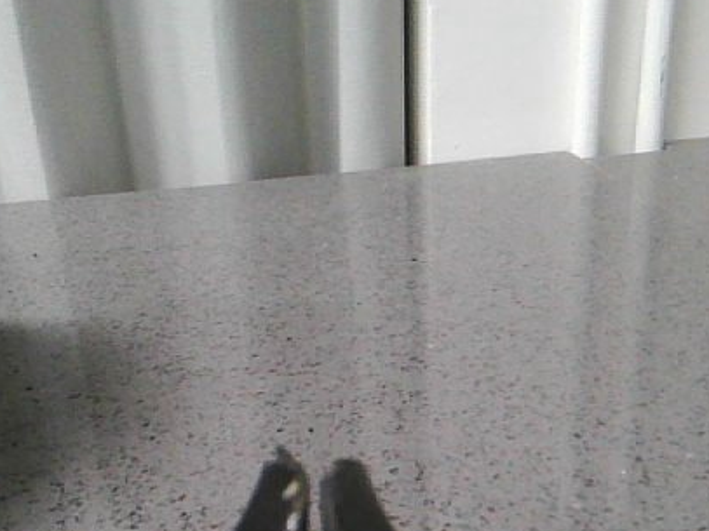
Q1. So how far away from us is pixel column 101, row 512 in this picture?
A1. ~26.8 centimetres

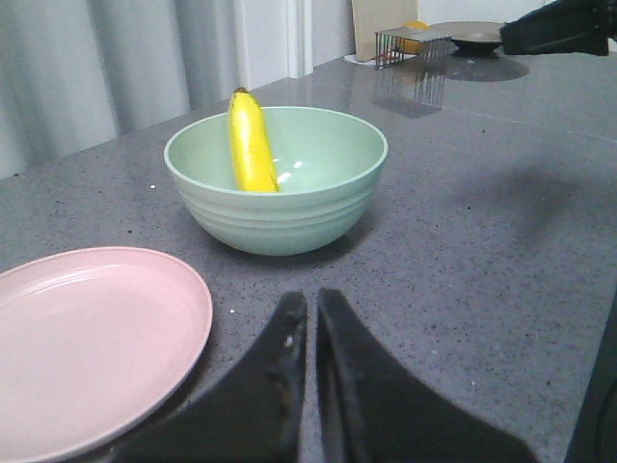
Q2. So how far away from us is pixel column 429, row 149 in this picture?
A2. ~65.2 centimetres

